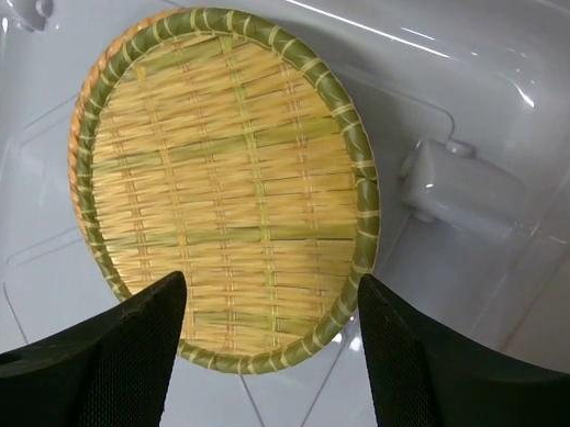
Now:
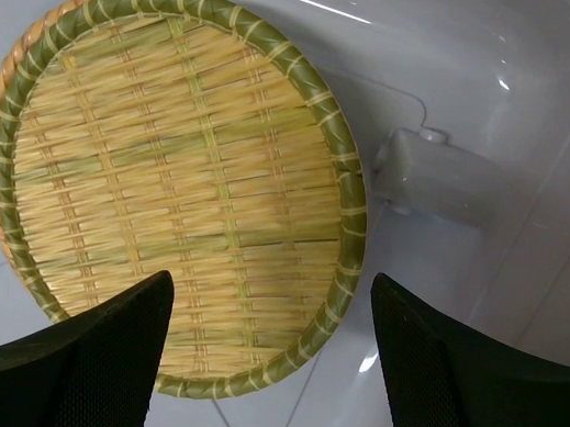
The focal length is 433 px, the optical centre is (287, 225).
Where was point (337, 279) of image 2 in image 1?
[351, 276]
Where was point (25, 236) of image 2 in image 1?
[97, 216]
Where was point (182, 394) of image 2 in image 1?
[212, 367]
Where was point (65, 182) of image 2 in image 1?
[131, 173]
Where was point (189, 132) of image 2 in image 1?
[233, 135]
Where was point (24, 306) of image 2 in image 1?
[95, 277]
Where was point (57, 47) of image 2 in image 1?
[131, 59]
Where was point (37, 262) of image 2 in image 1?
[105, 240]
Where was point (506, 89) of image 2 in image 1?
[532, 107]
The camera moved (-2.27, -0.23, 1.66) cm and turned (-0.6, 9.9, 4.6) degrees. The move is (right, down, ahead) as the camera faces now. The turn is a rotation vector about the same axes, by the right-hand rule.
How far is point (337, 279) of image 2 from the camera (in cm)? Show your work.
In image 1: (351, 276)
Lens distortion: small
With the camera's turn undone = (351, 276) rotated by (0.6, -9.9, -4.6) degrees = (279, 269)
Shift in x = 279 - 337 = -58 px
Pixels from centre = 279 - 287 = -8 px
Depth = (focal length * move right - pixels from centre * move ahead) / shift = (433 * (-2.27) - (-8) * 1.66) / (-58) = (-982.91 - (-13.28)) / (-58) = -969.63 / (-58) = 16.7 cm
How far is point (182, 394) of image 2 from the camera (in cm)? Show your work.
In image 1: (212, 367)
Lens distortion: small
With the camera's turn undone = (212, 367) rotated by (0.6, -9.9, -4.6) degrees = (144, 377)
Shift in x = 144 - 182 = -38 px
Pixels from centre = 144 - 287 = -143 px
Depth = (focal length * move right - pixels from centre * move ahead) / shift = (433 * (-2.27) - (-143) * 1.66) / (-38) = (-982.91 - (-237.38)) / (-38) = -745.53 / (-38) = 19.6 cm
